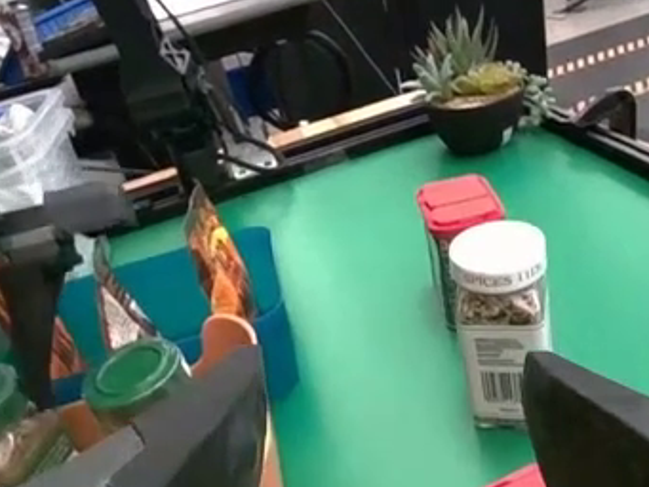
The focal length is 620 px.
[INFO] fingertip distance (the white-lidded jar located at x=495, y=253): 0.191 m
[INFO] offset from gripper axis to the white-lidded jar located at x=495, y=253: 0.062 m right, 0.039 m down
